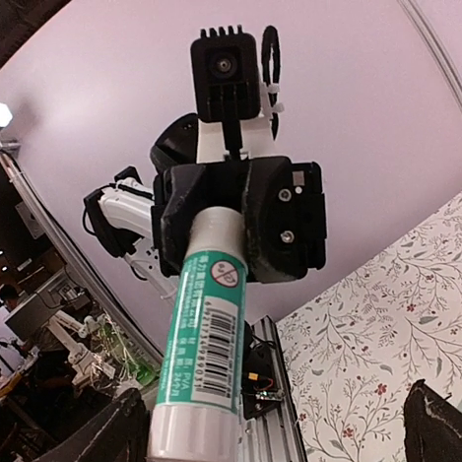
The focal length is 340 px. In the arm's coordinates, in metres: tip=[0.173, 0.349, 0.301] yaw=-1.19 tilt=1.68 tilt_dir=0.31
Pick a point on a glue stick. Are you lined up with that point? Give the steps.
Glue stick: at (195, 428)
Where the gripper would land, going straight down: (274, 405)
Offset right in the picture ~ -0.008 m
Offset up in the picture ~ -0.020 m
Picture right, in the arm's axes = (cos(yaw), sin(yaw)) = (cos(-1.19), sin(-1.19)) = (0.372, -0.928)
Picture up, in the arm's axes = (-sin(yaw), cos(yaw)) = (0.928, 0.372)
Move = offset right * picture right + offset up * picture up = -0.008 * (0.372, -0.928) + (-0.020) * (0.928, 0.372) = (-0.022, 0.000) m
Target = tip + move = (0.173, 0.349) + (-0.022, 0.000) = (0.151, 0.349) m
Distance to move = sqrt((-0.022)**2 + 0.000**2) = 0.022 m
Lined up (within 0.02 m)? 0.022 >= 0.02, so no
